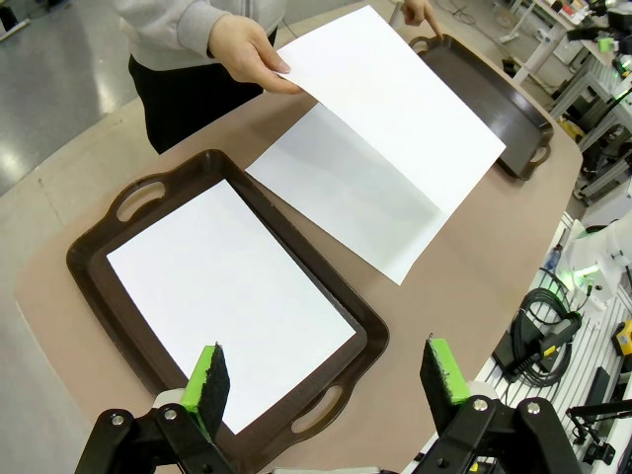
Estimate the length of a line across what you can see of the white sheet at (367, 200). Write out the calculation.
Physical span ≈ 29.9 cm
Edge pixels: (282, 137), (427, 245)
Span in pixels = √((427 - 282)² + (245 - 137)²) = 181 px
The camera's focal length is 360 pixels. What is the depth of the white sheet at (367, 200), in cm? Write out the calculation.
Distance from the camera = focal length × physical span / span in pixels = 360 × 29.9 / 181 = 59.5 cm
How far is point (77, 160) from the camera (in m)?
1.42
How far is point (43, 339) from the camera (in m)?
0.39
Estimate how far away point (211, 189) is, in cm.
51.5
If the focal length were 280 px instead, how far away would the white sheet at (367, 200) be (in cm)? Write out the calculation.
Distance from the camera = focal length × physical span / span in pixels = 280 × 29.9 / 181 = 46.3 cm
